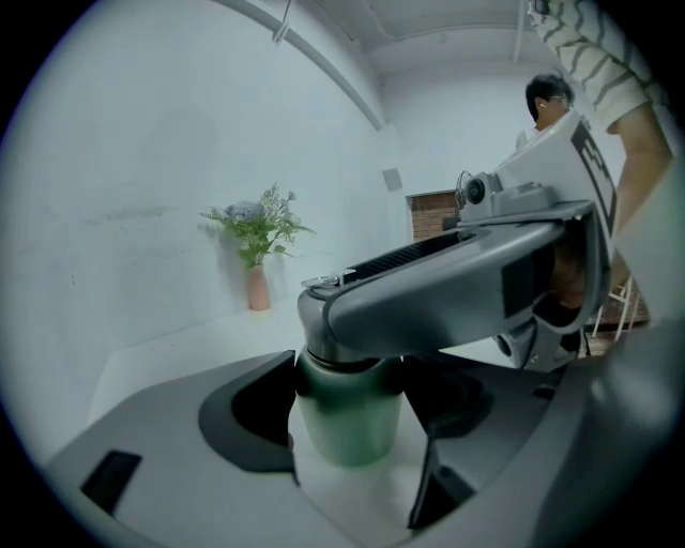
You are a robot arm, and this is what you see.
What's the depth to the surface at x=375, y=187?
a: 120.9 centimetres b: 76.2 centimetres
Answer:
a
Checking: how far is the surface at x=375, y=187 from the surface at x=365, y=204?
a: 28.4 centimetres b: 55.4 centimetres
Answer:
a
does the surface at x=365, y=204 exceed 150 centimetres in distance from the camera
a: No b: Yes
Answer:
a
